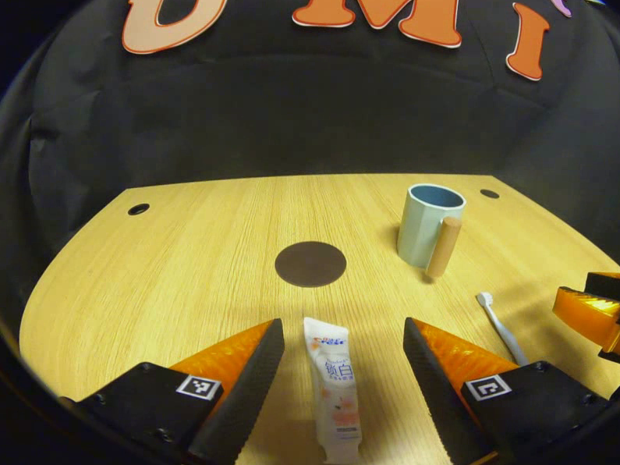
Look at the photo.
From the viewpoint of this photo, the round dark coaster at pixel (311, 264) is 287 mm away.
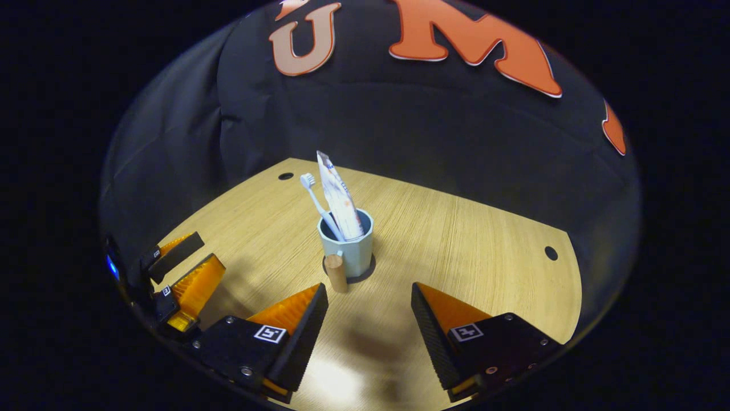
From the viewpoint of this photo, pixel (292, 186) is 464 mm away.
